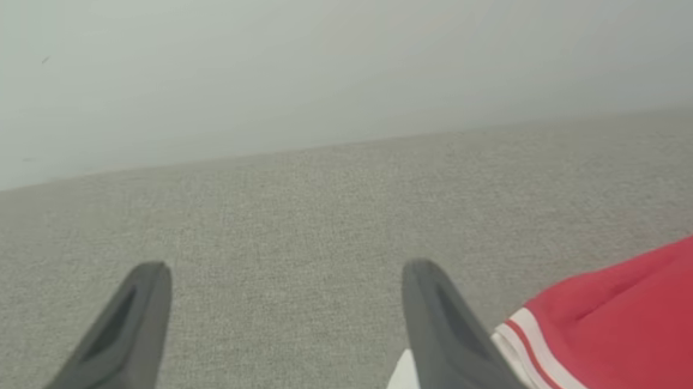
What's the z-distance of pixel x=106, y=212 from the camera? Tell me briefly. The distance between the lens and pixel x=106, y=212 is 16.0 inches.
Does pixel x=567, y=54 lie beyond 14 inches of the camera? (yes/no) yes
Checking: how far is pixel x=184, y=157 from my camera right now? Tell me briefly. The scene depth at pixel x=184, y=157 is 26.6 inches.
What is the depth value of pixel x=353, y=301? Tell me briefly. The distance from the camera to pixel x=353, y=301 is 11.8 inches.
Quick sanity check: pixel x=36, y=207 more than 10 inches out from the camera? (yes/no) yes
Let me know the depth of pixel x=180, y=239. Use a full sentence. Relative to the camera, pixel x=180, y=239 sits at a depth of 14.3 inches.
